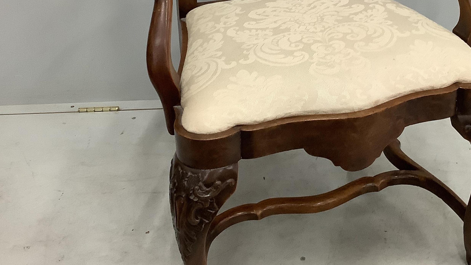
(1) Say how far the antique walnut armchair at (281, 8) is from the upholstered seat cushion at (312, 57). Report lengths in m. Roughly is fine.
Solution: Approx. 0.2m
(2) Does the carved acanthus on knee at (197, 200) fit in 0.1m of space side to side? Write 1 for yes and 0 for no.
Solution: 1
